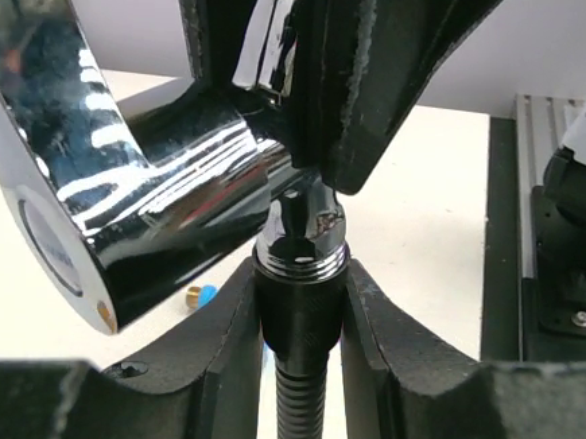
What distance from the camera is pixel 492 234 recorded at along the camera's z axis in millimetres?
557

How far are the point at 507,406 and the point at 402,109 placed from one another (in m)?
0.069

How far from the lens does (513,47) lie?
0.704 m

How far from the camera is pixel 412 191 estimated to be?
1.999 ft

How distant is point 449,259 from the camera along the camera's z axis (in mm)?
534

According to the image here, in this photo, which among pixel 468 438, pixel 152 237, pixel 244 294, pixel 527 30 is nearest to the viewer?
pixel 468 438

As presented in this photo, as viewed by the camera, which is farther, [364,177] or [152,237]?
[364,177]

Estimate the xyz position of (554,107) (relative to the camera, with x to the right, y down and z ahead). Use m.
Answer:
(0.363, -0.156, 0.717)

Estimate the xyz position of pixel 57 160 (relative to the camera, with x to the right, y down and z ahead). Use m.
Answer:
(-0.028, -0.007, 0.063)

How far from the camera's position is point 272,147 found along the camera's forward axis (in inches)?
3.32

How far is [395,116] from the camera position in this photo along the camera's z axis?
9.4 centimetres

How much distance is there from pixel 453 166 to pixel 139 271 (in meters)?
0.617

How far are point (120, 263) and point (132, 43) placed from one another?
2.921ft

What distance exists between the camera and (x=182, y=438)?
0.170 feet

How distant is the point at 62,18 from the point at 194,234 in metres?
0.031

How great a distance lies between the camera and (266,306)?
11.8 centimetres

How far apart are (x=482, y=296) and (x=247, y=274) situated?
420mm

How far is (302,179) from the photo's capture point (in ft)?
0.304

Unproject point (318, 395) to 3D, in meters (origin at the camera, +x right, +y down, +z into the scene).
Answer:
(0.007, 0.044, 0.134)

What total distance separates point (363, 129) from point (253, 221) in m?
0.024

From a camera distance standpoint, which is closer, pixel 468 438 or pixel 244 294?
pixel 468 438

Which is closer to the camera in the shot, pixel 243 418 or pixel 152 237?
pixel 152 237

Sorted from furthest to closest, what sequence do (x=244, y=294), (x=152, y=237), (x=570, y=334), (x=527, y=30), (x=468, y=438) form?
(x=527, y=30)
(x=570, y=334)
(x=244, y=294)
(x=152, y=237)
(x=468, y=438)
